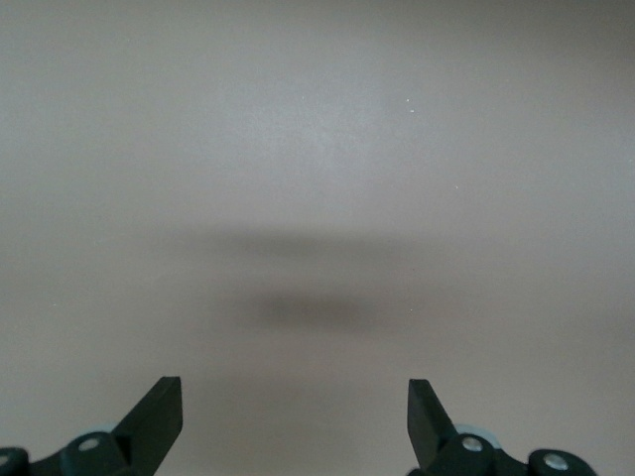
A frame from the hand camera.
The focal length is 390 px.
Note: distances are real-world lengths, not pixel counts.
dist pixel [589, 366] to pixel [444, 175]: 0.317 m.
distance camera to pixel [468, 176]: 0.457 m.
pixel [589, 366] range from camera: 0.496 m.
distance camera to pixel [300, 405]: 0.501 m.
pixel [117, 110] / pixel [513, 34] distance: 0.462 m.
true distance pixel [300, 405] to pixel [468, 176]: 0.358 m.
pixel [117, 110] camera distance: 0.441 m.
